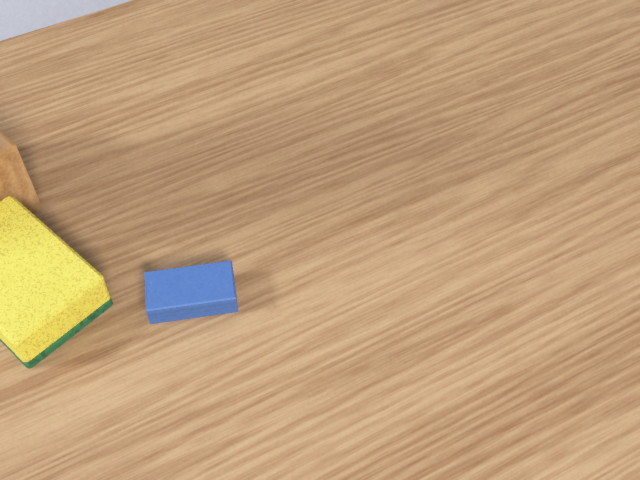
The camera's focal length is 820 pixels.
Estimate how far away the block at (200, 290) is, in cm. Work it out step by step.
True size: about 5.1 cm
Endpoints: (145, 298), (234, 286)
Apparent size = sqrt((234 - 145)^2 + (298 - 286)^2) = 90 px
Depth = focal length * true size / apparent size = 820 * 5.1 / 90 = 46.5 cm
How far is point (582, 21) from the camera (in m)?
0.65
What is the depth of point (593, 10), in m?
0.65
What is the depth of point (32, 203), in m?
0.52
